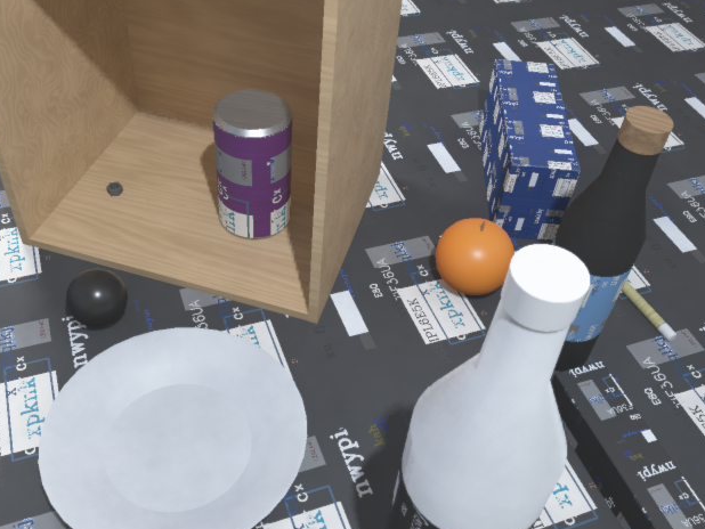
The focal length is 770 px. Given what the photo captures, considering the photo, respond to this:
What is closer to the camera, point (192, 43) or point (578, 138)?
point (192, 43)

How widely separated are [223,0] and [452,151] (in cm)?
28.5

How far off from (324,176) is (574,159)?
0.886ft

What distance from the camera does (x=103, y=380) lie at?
579 millimetres

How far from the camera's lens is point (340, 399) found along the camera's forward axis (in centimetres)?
60.2

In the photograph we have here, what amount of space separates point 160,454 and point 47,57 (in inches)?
13.47

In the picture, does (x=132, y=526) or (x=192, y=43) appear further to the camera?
(x=192, y=43)

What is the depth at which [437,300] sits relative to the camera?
26.82 inches

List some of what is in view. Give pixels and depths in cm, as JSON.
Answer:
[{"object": "plate", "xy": [172, 438], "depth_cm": 56.3}, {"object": "ball", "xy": [96, 298], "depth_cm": 60.1}, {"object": "bottle", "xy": [494, 415], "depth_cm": 33.0}]

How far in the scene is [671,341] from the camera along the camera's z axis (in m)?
0.669

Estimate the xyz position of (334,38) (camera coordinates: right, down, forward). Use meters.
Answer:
(-0.011, -0.135, 0.460)

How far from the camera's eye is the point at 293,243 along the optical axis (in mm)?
706

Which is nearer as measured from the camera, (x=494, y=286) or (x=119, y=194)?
(x=494, y=286)

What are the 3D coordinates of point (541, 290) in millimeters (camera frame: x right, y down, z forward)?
(70, 9, 284)

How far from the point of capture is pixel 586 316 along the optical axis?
58.6 centimetres

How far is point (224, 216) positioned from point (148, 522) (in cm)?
28.4

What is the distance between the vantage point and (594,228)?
21.03 inches

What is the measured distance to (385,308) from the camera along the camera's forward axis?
0.670 metres
